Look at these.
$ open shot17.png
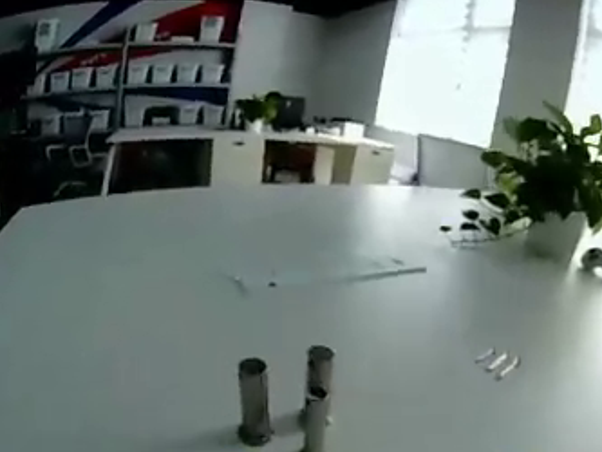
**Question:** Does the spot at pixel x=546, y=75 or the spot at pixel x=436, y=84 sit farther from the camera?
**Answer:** The spot at pixel x=436, y=84.

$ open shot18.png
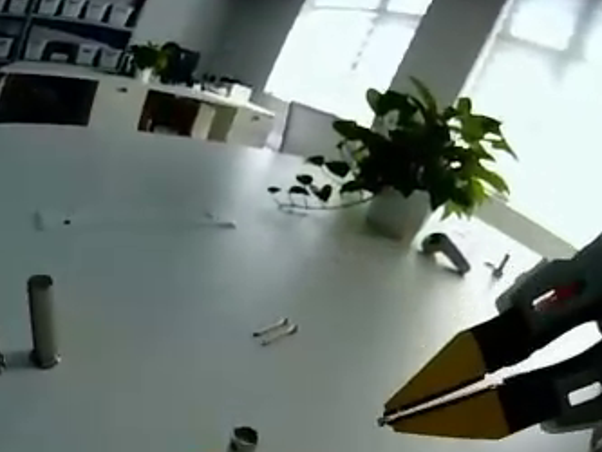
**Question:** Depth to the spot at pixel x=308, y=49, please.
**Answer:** Roughly 3.8 meters.

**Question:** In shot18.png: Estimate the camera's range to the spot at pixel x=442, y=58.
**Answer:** Roughly 2.5 meters.

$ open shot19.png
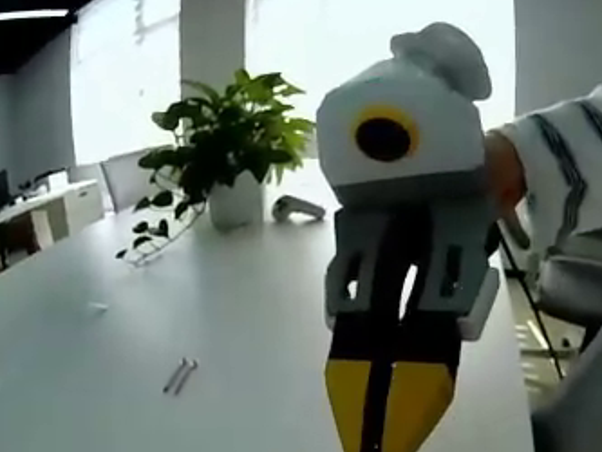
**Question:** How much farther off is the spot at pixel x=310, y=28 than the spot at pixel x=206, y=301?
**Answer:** Roughly 1.8 meters.

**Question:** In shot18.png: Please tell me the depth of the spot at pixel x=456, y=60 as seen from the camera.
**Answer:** Roughly 2.5 meters.

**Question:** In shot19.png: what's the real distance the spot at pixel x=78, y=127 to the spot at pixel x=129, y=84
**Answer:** Roughly 0.9 meters.

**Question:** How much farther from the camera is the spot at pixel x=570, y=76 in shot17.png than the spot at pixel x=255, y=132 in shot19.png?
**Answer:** 1.2 meters.

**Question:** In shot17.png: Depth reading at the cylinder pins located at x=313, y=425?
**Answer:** Roughly 0.2 meters.

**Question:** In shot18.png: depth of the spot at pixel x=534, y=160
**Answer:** Roughly 2.1 meters.

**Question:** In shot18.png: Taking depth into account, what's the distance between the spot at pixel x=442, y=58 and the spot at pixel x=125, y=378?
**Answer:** Roughly 2.9 meters.

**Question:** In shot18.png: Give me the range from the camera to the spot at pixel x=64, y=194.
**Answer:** Roughly 0.5 meters.

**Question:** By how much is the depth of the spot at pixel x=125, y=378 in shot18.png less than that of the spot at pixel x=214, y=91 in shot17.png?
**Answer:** 4.6 meters.

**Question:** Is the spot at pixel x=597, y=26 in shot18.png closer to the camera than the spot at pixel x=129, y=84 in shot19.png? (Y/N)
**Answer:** Y.

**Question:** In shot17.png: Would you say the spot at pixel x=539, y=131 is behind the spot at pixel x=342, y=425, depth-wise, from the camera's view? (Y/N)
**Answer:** Y.

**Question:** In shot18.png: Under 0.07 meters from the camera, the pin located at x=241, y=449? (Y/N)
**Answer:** N.

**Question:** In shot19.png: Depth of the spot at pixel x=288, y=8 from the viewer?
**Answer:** Roughly 2.4 meters.

